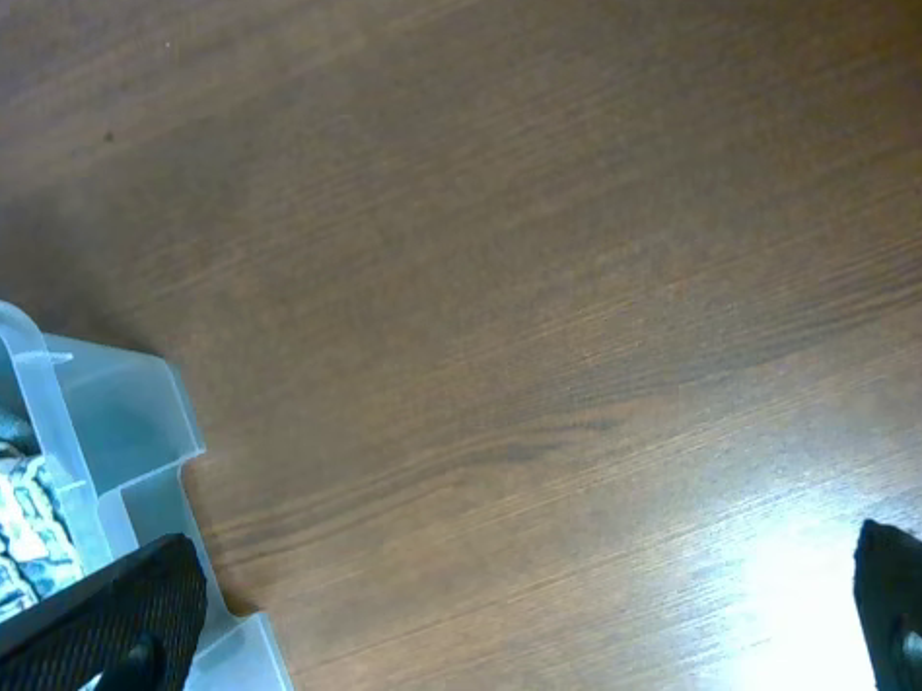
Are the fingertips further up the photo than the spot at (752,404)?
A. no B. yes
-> A
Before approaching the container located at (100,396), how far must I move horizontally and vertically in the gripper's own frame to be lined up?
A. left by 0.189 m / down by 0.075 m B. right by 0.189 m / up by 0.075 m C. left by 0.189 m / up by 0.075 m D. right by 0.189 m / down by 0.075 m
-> A
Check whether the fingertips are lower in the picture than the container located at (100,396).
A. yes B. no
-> A
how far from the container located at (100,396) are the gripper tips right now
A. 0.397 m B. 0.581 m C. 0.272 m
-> C
